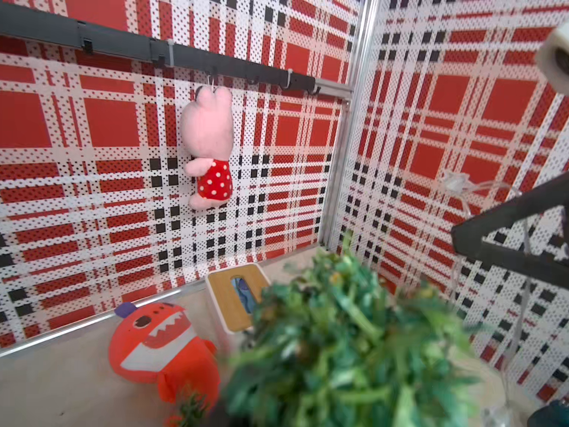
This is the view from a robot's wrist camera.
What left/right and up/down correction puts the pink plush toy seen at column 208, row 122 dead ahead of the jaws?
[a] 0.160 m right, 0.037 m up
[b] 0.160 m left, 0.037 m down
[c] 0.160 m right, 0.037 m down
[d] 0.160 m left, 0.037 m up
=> d
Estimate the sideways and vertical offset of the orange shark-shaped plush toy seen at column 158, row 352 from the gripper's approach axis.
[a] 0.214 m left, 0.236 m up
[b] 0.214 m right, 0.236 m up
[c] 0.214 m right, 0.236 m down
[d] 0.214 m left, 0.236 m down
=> d
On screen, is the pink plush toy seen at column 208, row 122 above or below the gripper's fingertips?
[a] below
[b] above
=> b
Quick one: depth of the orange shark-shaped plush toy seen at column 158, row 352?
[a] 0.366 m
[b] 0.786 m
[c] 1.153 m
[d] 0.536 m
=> a
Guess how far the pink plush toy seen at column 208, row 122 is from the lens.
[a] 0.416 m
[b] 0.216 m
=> a
